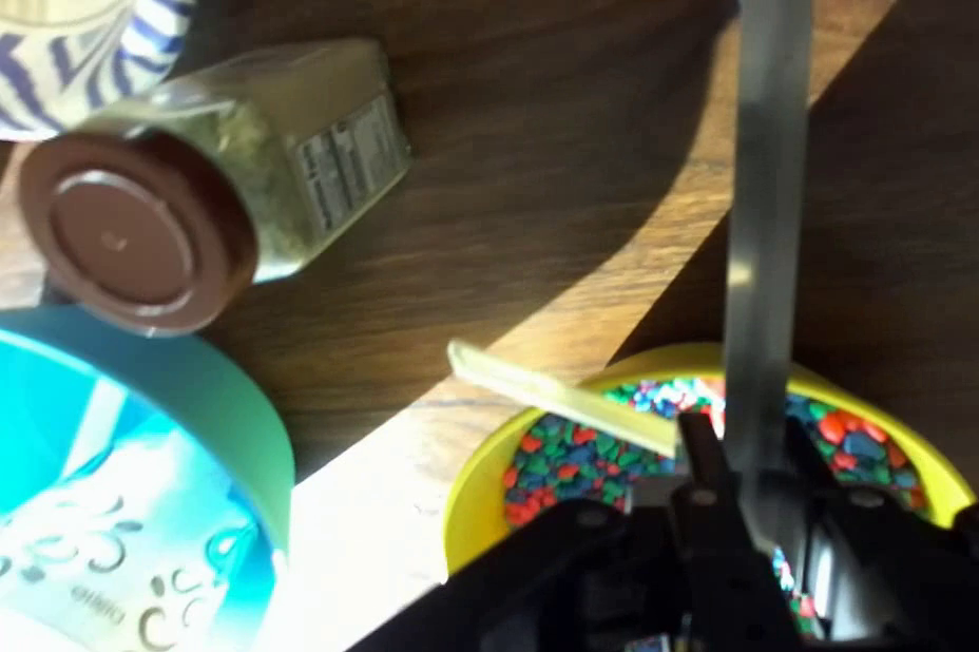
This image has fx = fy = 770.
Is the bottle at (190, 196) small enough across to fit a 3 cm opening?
nope

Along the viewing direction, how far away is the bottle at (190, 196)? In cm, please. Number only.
15.2

